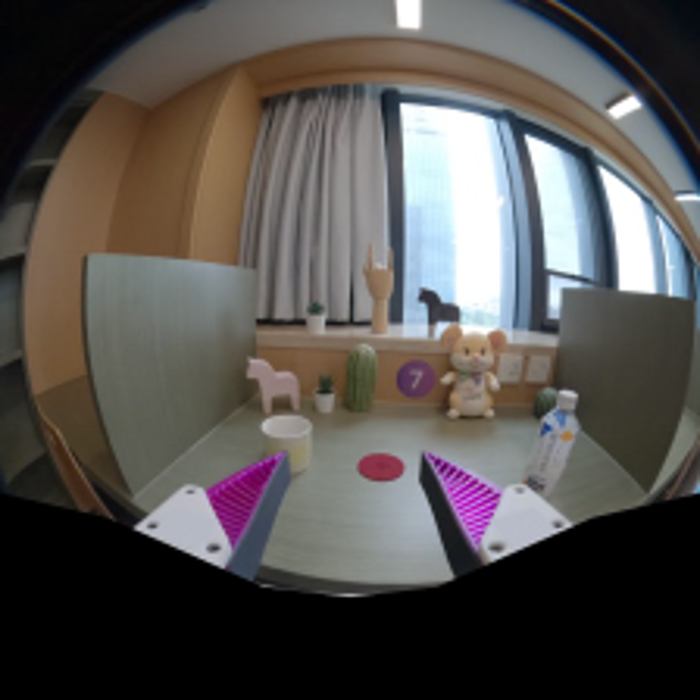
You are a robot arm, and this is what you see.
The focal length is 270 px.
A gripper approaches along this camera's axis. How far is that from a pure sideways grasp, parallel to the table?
11°
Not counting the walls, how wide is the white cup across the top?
8.9 cm
